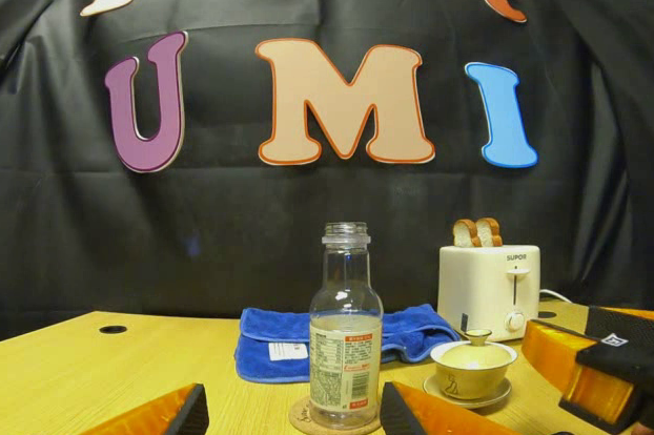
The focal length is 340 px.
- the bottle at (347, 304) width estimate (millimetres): 56
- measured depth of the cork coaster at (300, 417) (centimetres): 27.2
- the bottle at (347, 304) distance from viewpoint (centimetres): 25.2
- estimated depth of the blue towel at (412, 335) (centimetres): 39.8
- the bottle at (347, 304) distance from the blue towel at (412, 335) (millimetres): 201
